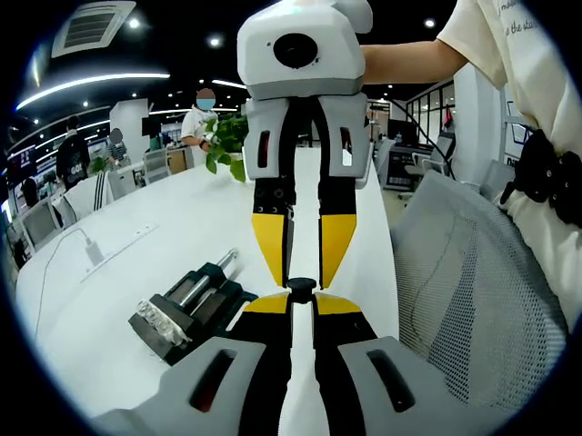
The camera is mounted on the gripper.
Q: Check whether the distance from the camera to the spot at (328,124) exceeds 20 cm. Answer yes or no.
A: No.
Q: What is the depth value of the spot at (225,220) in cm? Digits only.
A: 45.7
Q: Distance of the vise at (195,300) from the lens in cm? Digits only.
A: 19.7
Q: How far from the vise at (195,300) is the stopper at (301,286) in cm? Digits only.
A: 16.6
